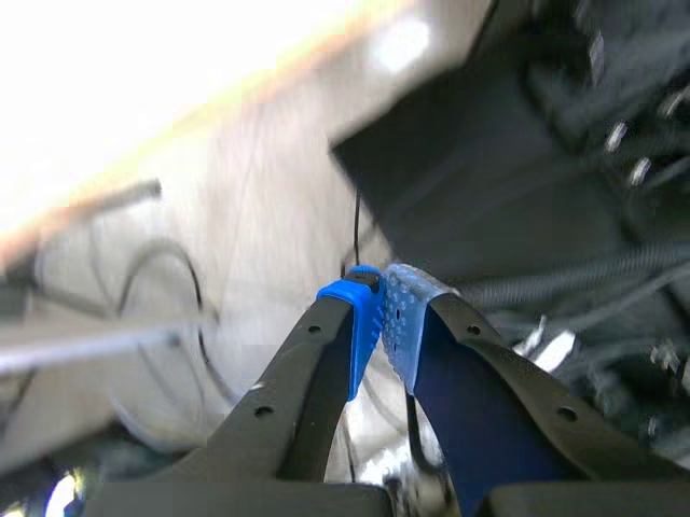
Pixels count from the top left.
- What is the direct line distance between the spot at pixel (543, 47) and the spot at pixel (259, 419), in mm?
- 344 mm
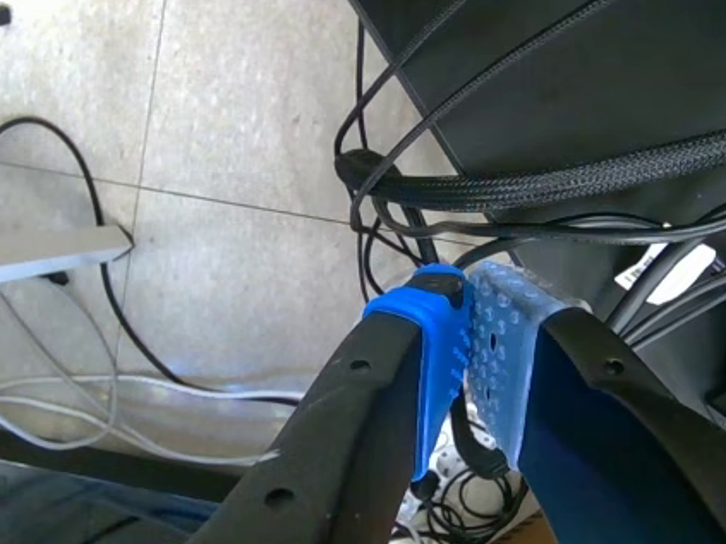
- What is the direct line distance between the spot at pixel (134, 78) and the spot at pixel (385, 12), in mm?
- 611 mm
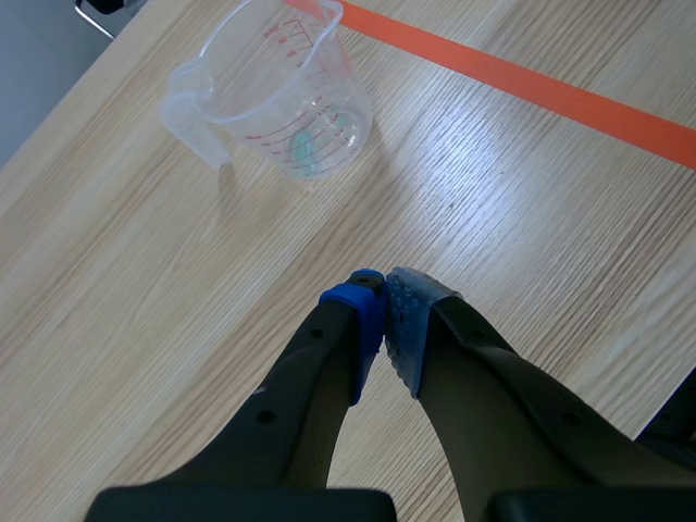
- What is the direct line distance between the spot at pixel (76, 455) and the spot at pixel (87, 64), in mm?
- 846 mm
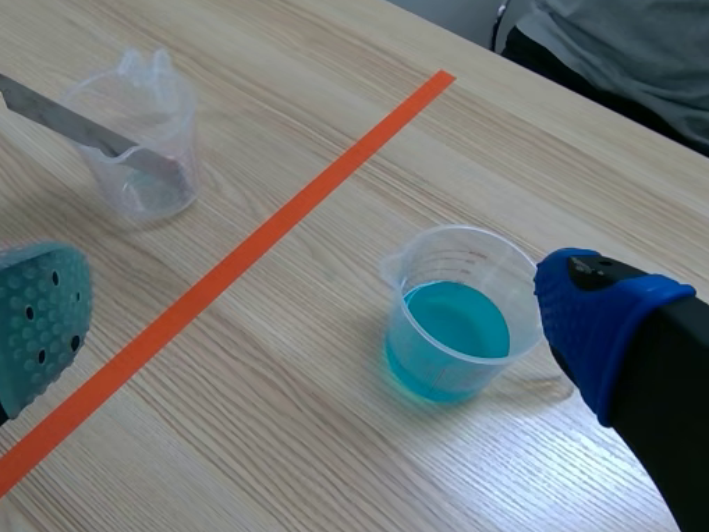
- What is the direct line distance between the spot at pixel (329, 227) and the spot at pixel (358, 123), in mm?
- 123 mm
